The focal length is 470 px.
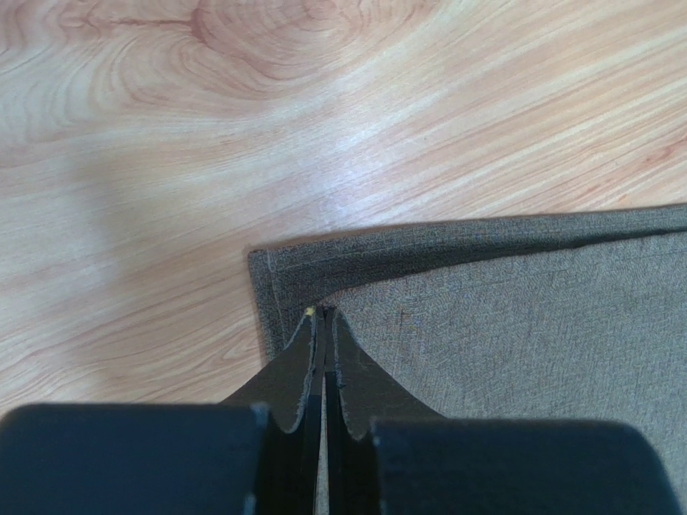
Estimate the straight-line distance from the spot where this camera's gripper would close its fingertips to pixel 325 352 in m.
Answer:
0.04

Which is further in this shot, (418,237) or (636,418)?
(636,418)

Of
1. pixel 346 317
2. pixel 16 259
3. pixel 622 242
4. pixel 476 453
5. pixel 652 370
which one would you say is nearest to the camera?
pixel 476 453

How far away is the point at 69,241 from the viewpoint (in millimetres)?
143

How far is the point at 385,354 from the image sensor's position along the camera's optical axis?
0.19m

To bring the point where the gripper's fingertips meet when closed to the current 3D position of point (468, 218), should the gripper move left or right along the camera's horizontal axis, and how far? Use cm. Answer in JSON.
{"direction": "right", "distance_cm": 5.7}

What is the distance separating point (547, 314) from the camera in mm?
220

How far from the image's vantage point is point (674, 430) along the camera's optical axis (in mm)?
276

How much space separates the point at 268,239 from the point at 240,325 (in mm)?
33

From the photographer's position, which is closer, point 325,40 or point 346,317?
point 325,40

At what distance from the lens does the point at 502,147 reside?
0.19 meters

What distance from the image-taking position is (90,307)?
15.0cm

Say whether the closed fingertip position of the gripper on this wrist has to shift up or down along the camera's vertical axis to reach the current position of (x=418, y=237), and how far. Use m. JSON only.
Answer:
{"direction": "up", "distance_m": 0.028}

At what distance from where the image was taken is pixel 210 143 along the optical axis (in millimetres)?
151

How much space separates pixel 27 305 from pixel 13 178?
40 millimetres

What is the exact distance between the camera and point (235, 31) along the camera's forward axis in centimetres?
14.5

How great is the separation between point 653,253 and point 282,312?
7.37 inches

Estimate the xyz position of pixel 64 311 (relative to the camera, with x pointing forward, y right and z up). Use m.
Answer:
(0.148, -0.091, -0.018)

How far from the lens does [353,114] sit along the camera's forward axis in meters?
0.17

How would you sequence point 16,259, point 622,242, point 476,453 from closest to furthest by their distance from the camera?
point 476,453, point 16,259, point 622,242

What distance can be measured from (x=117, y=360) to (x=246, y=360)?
0.04 meters

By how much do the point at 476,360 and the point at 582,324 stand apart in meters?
0.06

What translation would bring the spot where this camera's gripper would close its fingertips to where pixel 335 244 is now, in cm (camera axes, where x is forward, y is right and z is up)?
(2.5, 0.3, 2.5)

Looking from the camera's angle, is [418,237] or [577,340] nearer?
[418,237]

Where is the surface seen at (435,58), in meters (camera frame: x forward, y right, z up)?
(0.170, 0.033, 0.073)

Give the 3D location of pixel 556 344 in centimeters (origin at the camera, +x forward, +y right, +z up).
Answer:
(22.6, 10.2, -4.2)

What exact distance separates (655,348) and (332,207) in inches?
7.88
